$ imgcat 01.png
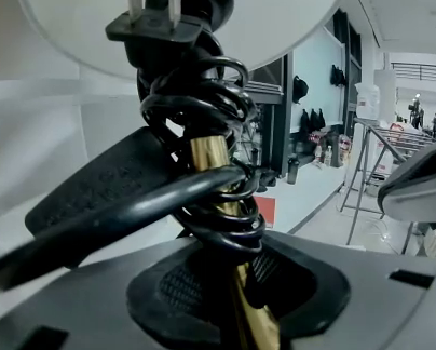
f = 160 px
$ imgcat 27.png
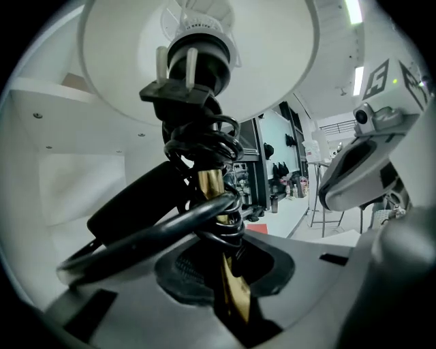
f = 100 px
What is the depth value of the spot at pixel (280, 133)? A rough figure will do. 1.7 m
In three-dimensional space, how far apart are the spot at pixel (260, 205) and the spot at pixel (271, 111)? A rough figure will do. 1.7 m
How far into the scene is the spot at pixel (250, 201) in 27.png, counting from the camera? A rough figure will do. 1.3 m
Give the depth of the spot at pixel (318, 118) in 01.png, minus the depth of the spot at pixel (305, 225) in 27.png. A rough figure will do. 0.3 m
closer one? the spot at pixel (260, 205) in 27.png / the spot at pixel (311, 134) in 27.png the spot at pixel (260, 205) in 27.png
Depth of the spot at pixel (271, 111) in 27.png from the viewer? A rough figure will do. 1.6 m
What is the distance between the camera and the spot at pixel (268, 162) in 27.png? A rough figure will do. 1.4 m
